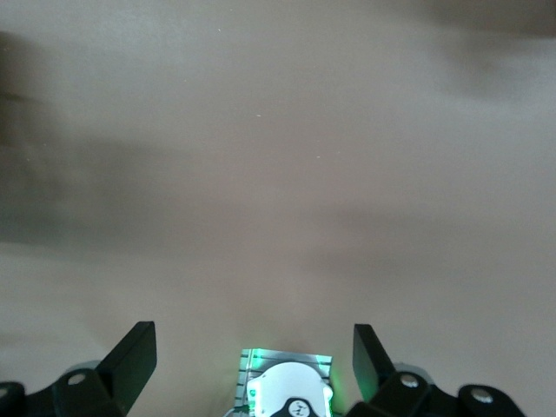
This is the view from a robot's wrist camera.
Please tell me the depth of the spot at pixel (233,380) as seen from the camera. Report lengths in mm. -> Around 735 mm.
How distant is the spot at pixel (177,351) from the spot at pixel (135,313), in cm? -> Around 12.3 cm.
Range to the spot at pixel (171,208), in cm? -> Around 61.5 cm.
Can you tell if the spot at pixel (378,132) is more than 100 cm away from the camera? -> No.
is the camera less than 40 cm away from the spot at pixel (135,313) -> No.
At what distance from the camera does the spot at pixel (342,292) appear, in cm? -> Around 67.7 cm.
